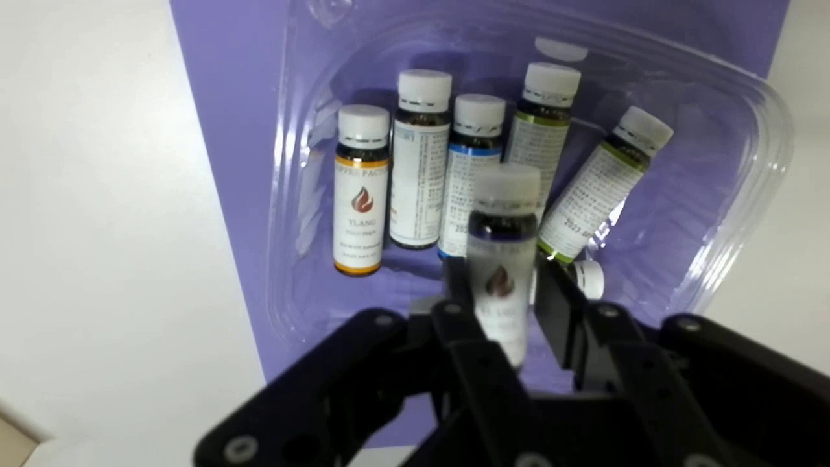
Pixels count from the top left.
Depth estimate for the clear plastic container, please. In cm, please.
~26.2 cm
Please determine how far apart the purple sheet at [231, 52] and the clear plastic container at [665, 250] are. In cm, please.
~23.9 cm
